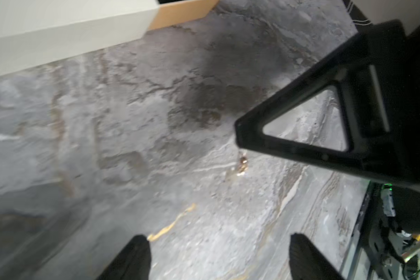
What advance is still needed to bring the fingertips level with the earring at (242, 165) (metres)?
About 0.098 metres, forward only.
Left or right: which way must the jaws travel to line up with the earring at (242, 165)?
Right, I think.
